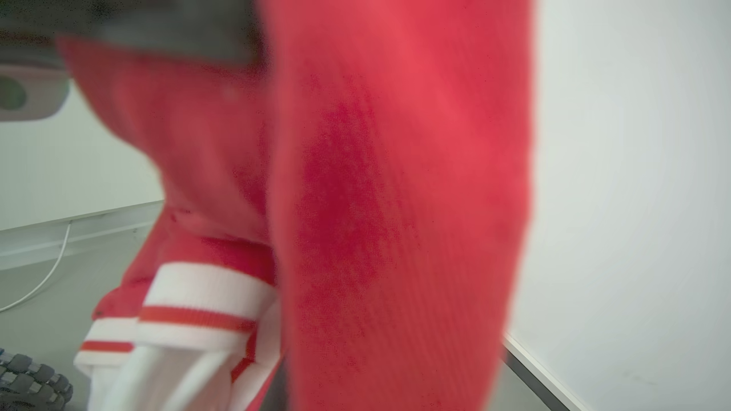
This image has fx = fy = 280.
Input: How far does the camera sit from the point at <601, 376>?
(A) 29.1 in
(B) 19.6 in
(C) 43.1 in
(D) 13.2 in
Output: (B) 19.6 in
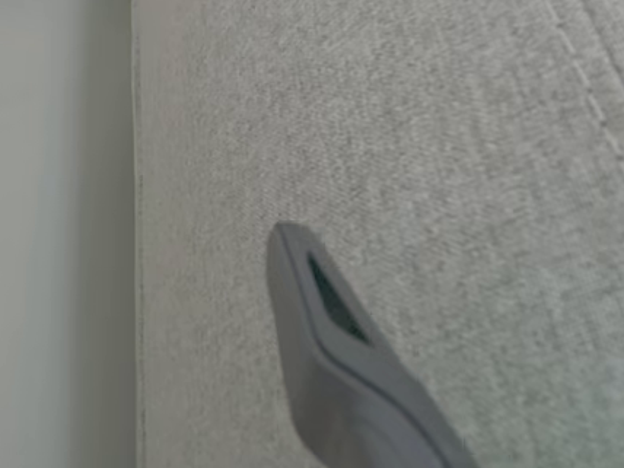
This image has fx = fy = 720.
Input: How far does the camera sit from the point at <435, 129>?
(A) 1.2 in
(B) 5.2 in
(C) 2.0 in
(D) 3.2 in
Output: (B) 5.2 in
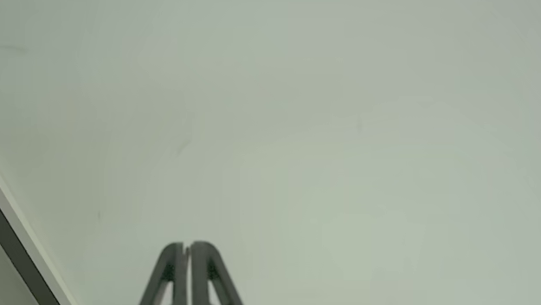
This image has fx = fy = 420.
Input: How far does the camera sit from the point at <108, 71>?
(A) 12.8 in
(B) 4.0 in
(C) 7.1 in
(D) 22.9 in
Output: (D) 22.9 in
